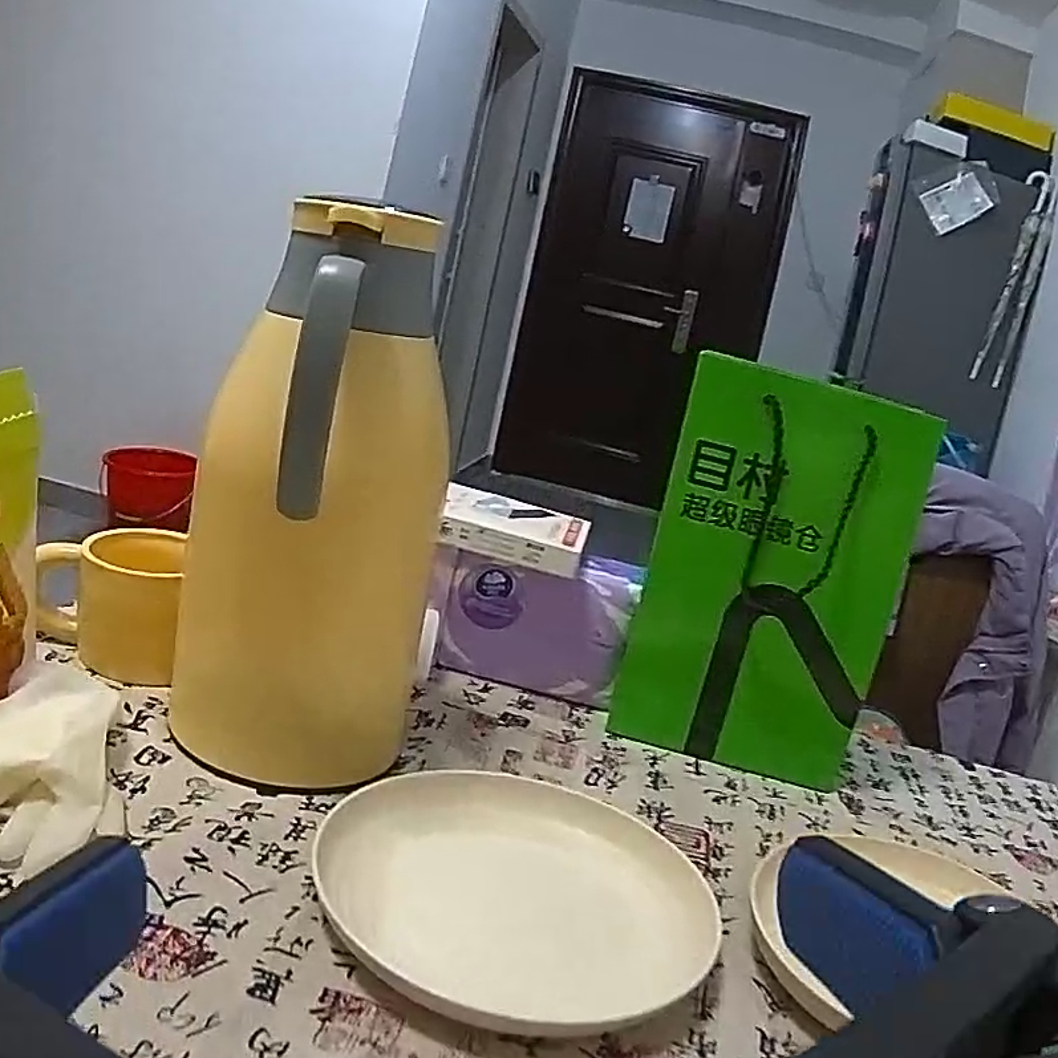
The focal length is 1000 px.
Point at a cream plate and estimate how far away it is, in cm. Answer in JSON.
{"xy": [517, 907], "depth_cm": 48.4}
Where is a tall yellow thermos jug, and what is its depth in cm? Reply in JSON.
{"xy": [324, 445], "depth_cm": 45.8}
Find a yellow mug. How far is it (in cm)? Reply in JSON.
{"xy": [125, 612], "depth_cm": 61.1}
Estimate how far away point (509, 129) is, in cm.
402.8
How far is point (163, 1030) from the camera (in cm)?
35.4
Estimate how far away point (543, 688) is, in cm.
74.2
